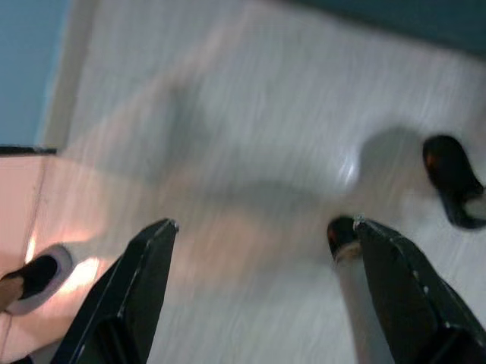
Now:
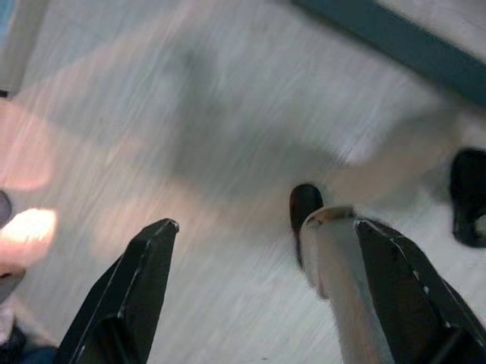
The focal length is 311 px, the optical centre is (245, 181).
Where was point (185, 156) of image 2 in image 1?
[237, 184]
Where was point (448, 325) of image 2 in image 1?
on the gripper
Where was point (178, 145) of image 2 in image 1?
[229, 174]
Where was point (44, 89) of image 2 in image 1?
[89, 140]
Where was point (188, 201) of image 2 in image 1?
[246, 228]
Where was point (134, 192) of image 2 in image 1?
[190, 227]
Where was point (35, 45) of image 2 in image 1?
[76, 100]
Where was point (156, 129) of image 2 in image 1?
[203, 161]
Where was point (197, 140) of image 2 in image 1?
[246, 166]
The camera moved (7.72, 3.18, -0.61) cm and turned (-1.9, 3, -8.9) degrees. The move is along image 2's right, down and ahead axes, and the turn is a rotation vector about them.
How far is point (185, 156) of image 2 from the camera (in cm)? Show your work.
Match in image 1: (237, 184)
Lens distortion: small
Without the rotation = (237, 184) rotated by (1.9, -3, 8.9) degrees = (221, 171)
Disparity in x = 221 − 185 = 36 px
Pixels from centre = 221 − 245 = -24 px
Depth = (focal length × move right − pixels from centre × move ahead) / disparity = (311 × 7.72 − (-24) × (-0.61)) / 36 = (2400.92 − 14.64) / 36 = 2386.28 / 36 = 66.3 cm
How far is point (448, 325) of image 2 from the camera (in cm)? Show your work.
Match in image 1: it moves with the camera, so can't triangulate
Depth by eye ≈ 6.5 cm
